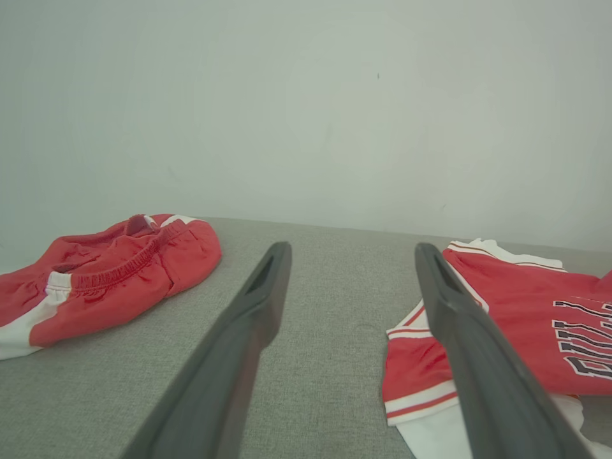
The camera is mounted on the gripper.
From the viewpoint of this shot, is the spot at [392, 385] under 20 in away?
Yep
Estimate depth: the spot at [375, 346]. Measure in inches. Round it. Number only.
11
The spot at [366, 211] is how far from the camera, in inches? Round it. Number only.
27
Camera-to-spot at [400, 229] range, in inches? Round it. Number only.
27
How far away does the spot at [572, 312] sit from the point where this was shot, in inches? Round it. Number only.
11
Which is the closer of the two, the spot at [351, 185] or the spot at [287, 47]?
spot at [287, 47]
